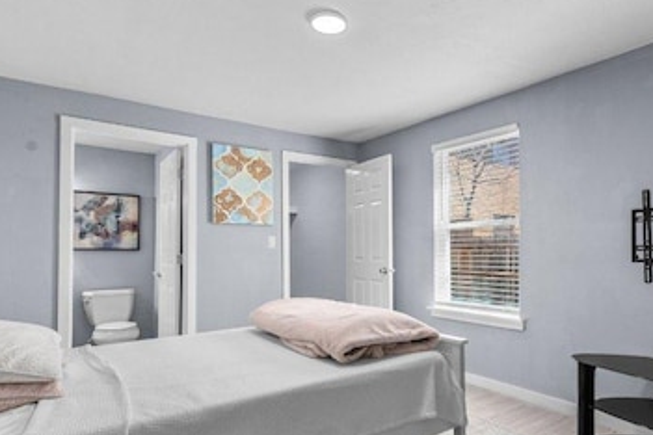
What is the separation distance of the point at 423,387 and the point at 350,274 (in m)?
2.84

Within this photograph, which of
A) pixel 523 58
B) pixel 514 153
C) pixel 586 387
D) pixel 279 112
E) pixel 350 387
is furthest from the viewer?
pixel 279 112

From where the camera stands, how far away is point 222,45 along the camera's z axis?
290 cm

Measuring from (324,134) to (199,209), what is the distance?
150cm

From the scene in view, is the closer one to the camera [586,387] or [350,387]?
[350,387]

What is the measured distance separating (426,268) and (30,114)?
3.32 meters

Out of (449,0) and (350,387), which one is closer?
(350,387)

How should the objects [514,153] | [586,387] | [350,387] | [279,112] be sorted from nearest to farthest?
[350,387], [586,387], [514,153], [279,112]

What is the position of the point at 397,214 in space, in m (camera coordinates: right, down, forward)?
(0.74, -0.01, 4.51)

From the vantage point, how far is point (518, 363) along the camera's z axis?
3226 mm

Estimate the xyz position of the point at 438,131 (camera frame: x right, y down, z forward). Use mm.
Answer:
(1040, -770, 4111)

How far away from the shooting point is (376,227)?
14.6ft

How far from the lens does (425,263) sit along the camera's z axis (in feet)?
13.6

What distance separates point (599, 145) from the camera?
2.80 metres

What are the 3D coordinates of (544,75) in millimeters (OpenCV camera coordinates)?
(1538, -985, 3103)

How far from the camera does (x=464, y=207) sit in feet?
12.8

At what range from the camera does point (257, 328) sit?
2791mm

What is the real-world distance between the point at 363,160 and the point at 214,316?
230 centimetres

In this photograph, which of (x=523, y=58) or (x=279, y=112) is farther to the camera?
(x=279, y=112)

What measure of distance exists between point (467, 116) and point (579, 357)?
87.4 inches

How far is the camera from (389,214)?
4.29 meters

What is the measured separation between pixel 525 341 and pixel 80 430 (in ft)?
9.43

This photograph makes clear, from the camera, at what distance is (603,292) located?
2702 millimetres
